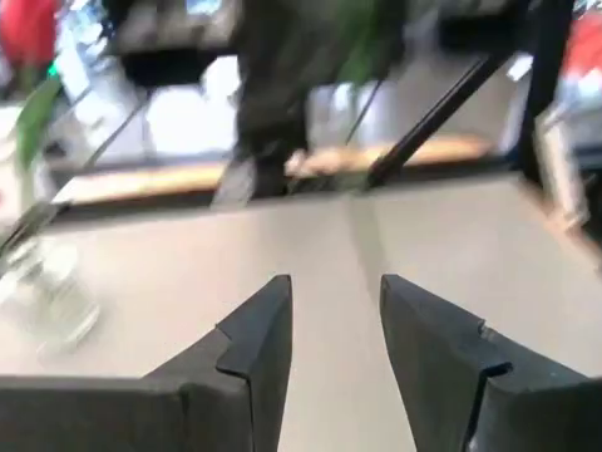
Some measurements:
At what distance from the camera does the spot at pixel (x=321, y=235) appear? 506 millimeters
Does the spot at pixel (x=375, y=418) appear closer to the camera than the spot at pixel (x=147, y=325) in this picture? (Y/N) Y
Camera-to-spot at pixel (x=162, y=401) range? 34 millimeters
